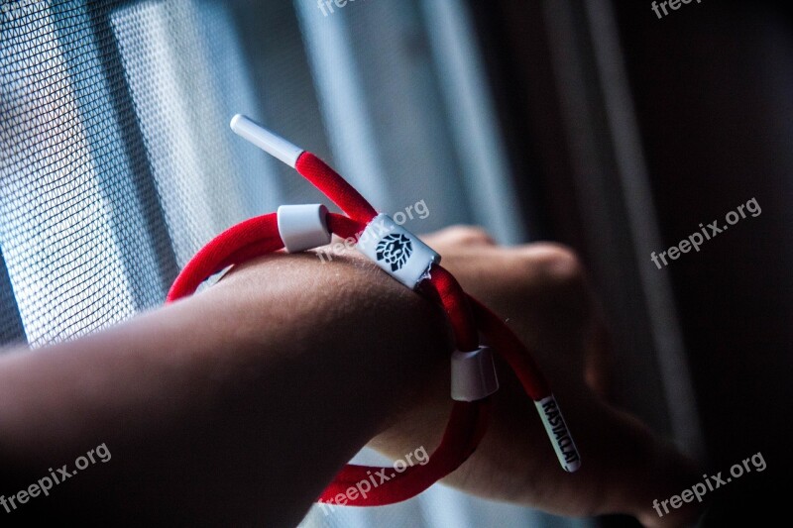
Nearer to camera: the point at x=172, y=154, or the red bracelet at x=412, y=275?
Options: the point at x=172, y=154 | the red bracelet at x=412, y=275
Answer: the red bracelet at x=412, y=275
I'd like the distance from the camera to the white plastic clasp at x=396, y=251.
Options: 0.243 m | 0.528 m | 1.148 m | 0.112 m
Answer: 0.243 m
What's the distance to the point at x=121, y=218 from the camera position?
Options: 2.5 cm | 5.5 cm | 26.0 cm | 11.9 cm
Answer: 26.0 cm
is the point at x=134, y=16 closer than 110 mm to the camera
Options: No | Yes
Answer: No
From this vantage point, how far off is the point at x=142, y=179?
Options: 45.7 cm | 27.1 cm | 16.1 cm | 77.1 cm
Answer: 27.1 cm
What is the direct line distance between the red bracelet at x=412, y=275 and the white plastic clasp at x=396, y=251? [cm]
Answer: 0.6 cm
